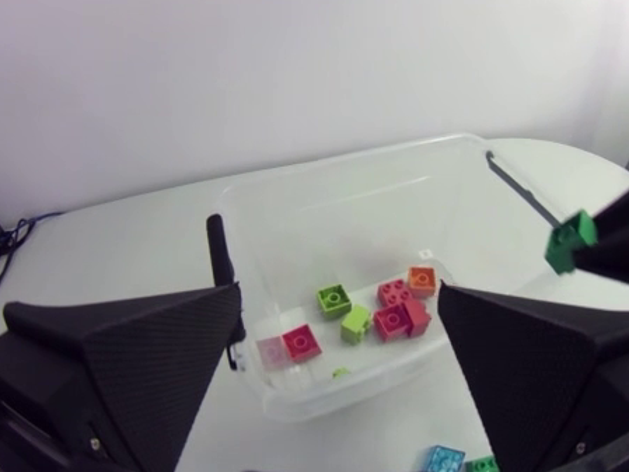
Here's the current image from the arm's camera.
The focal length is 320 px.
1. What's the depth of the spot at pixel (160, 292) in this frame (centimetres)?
I'd say 40.2 centimetres.
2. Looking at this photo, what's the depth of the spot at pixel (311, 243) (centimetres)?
31.7 centimetres, roughly.
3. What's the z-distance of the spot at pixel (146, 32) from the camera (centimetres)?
It's about 36.1 centimetres away.
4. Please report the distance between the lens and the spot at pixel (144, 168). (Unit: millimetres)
About 532 millimetres.
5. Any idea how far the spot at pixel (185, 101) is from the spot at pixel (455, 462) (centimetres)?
Close to 60.5 centimetres.
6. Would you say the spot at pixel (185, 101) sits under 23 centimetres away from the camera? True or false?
false
